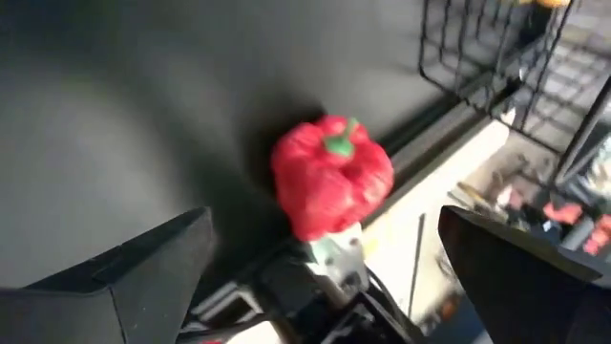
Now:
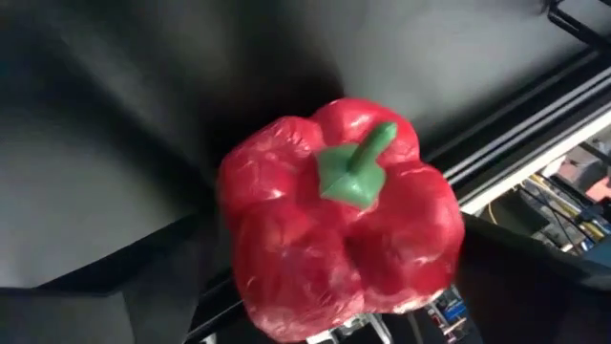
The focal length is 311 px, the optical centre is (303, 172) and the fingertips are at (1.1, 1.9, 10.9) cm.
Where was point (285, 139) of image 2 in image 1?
[305, 132]
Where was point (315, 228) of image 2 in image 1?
[327, 166]
